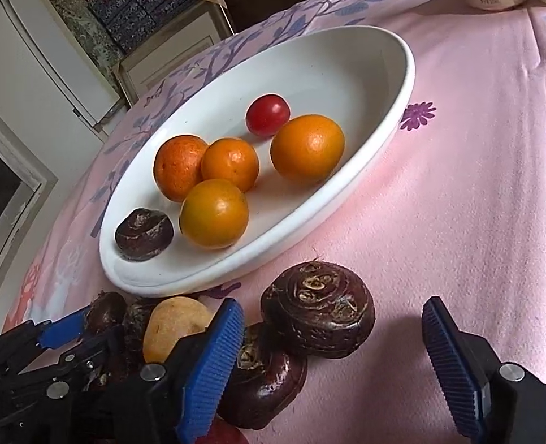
Input: Answer this for the image: pixel (454,137) closer to the camera than pixel (436,259)? Reply YES or NO.
Output: NO.
Input: Is pixel (136,48) located more distant from the camera compared to pixel (248,286)? Reply YES or NO.
Output: YES.
Input: Can you tell how far pixel (381,402) is from the camera?
Output: 10.7 cm.
Input: Quick one: depth of pixel (100,145)?
Output: 140.4 cm.
Input: i need the depth for pixel (180,355)
Output: 9.0 cm.
Input: what's the real distance pixel (136,48) to pixel (436,259)
Output: 156.1 cm.
